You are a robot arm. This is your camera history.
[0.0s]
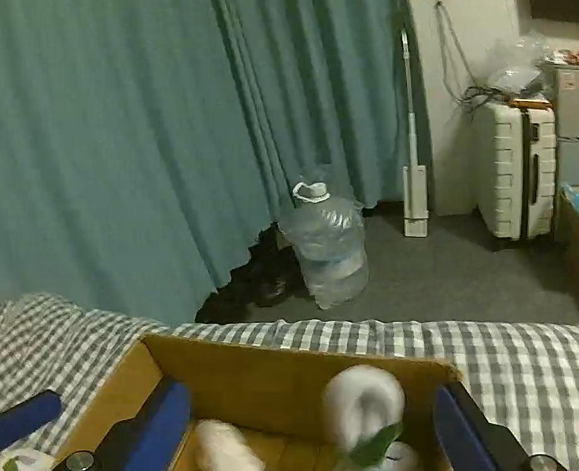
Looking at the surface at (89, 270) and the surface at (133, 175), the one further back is the surface at (133, 175).
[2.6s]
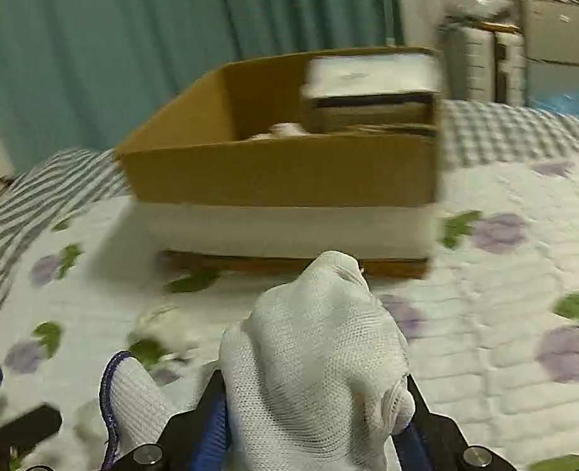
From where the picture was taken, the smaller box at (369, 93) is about 0.22 m away.
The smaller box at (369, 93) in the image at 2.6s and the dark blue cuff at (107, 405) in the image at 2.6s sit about 0.21 m from each other.
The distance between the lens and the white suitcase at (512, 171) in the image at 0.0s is 1.33 m.
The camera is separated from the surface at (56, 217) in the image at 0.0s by 0.90 m.
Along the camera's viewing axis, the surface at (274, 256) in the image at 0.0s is 1.80 m out.
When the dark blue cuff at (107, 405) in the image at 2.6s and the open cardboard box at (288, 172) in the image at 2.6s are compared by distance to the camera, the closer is the dark blue cuff.
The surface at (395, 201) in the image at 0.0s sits 2.07 m from the camera.
